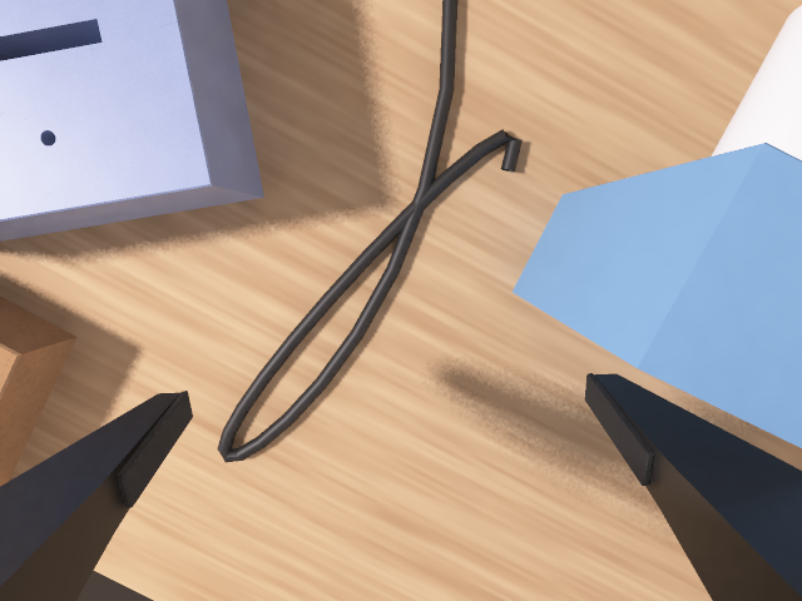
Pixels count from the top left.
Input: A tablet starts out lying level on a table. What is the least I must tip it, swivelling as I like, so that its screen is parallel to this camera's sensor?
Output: 8 degrees
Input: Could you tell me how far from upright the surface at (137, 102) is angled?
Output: 90 degrees
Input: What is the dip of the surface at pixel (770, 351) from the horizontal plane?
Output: 0 degrees
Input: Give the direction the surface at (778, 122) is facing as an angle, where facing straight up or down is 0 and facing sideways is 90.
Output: 51 degrees
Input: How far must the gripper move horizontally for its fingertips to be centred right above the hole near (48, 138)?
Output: 13 cm
